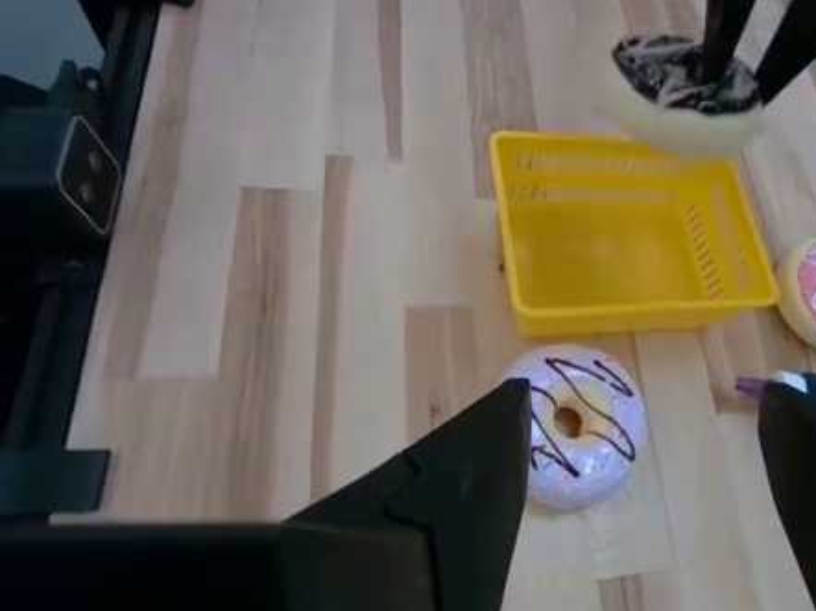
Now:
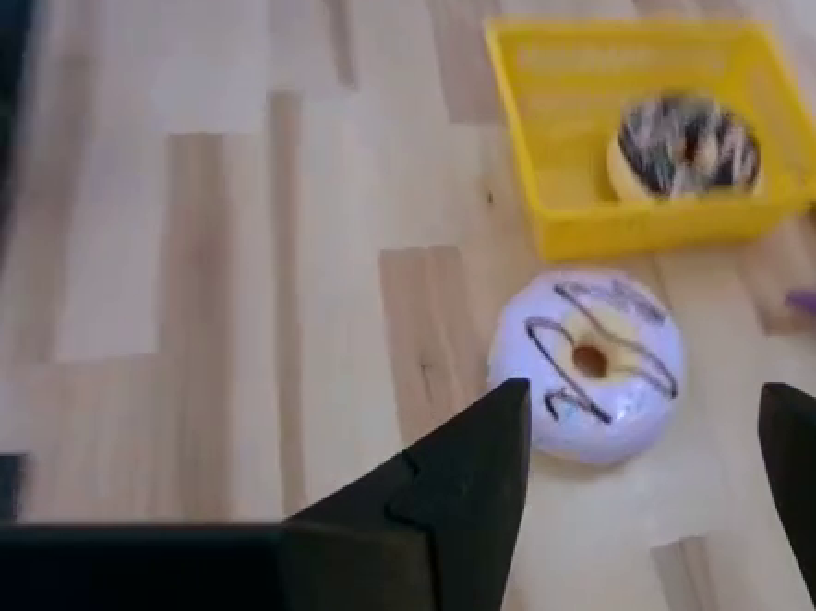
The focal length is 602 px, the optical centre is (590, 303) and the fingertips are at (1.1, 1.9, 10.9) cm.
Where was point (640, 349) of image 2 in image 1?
[609, 417]
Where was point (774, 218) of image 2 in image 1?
[736, 313]
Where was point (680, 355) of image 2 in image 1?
[641, 425]
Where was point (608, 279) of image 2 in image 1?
[590, 356]
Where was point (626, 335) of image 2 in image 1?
[599, 405]
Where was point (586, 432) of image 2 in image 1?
[557, 483]
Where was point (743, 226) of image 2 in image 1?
[706, 318]
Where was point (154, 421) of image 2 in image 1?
[212, 436]
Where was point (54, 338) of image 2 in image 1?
[139, 357]
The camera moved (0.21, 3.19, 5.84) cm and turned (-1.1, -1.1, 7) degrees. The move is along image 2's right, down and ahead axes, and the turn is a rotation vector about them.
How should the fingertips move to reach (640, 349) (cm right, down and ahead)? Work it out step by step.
Same point in image 1: (609, 417)
Lens distortion: small
Without the rotation = (609, 417) rotated by (1.1, 1.1, -7) degrees = (633, 401)
Disparity in y = 401 - 349 = 52 px
Pixels from centre = 401 - 303 = 98 px
Depth = (focal length * move down - pixels from centre * move ahead) / disparity = (602 * 3.19 - 98 * 5.84) / 52 = (1920.38 - 572.32) / 52 = 1348.06 / 52 = 25.9 cm
Right of the camera = (x - centre x) * depth / focal length = (640 - 590) * 25.9 / 602 = 2.2 cm
Down from the camera = (y - centre y) * depth / focal length = (349 - 303) * 25.9 / 602 = 2.0 cm
Offset = (right, down, depth) - fingertips = (2.2, 2.0, 25.9) - (1.1, 1.9, 10.9) = (1.1, 0.1, 15.0) cm
Between the fingers? no
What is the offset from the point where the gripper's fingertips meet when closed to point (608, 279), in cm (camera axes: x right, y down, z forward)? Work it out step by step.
Same point in image 1: (590, 356)
Lens distortion: small
Without the rotation = (590, 356) rotated by (1.1, 1.1, -7) degrees = (607, 343)
Disparity in y = 343 - 279 = 64 px
Pixels from centre = 343 - 303 = 40 px
Depth = (focal length * move down - pixels from centre * move ahead) / disparity = (602 * 3.19 - 40 * 5.84) / 64 = (1920.38 - 233.6) / 64 = 1686.78 / 64 = 26.4 cm
Right of the camera = (x - centre x) * depth / focal length = (608 - 590) * 26.4 / 602 = 0.8 cm
Down from the camera = (y - centre y) * depth / focal length = (279 - 303) * 26.4 / 602 = -1.1 cm
Offset = (right, down, depth) - fingertips = (0.8, -1.1, 26.4) - (1.1, 1.9, 10.9) = (-0.3, -3.0, 15.5) cm
Between the fingers? no
